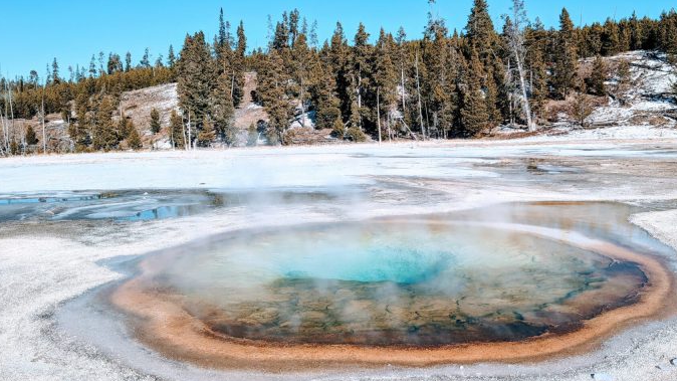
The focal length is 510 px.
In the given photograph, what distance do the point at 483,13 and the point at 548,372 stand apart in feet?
249

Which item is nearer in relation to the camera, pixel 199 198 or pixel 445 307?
pixel 445 307

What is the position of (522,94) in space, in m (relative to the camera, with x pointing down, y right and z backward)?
(-9.53, 18.38, -51.18)

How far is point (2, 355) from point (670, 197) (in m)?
13.6

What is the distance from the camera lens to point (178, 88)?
57387mm

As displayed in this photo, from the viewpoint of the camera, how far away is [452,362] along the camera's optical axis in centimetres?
430

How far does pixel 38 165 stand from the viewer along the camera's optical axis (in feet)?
107

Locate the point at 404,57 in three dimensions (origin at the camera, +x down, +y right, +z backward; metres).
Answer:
(-15.57, 7.71, -59.83)

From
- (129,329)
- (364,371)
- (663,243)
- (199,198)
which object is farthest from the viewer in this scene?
(199,198)

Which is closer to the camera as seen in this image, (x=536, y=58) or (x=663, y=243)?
(x=663, y=243)

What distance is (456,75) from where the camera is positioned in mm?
55927

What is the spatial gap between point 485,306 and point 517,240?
3366 mm

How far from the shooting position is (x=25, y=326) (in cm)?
513

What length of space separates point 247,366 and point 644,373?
124 inches

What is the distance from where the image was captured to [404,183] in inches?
662

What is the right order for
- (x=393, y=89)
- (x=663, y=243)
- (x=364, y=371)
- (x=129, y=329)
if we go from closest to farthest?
(x=364, y=371) < (x=129, y=329) < (x=663, y=243) < (x=393, y=89)

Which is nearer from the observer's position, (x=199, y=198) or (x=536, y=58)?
(x=199, y=198)

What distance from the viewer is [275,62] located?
2448 inches

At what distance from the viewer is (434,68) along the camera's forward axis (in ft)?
182

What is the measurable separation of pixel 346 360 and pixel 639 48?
85.0m

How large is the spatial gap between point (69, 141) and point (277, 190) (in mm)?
69847

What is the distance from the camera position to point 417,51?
6154 centimetres

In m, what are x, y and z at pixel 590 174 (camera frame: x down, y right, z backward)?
(-0.57, 8.79, -18.02)
